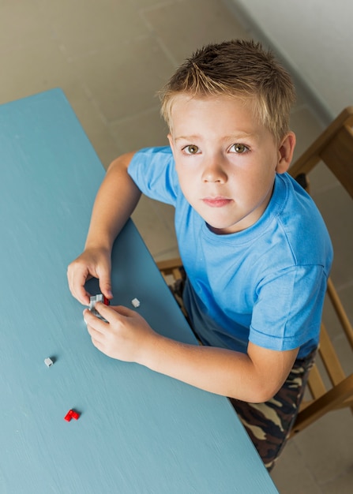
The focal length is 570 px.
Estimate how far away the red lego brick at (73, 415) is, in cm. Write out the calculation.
Edges: (64, 416), (80, 416)
Actual size: about 2.3 cm
Apparent size = 80 - 64 = 16 px
Depth = focal length * actual size / apparent size = 570 * 2.3 / 16 = 81.9 cm
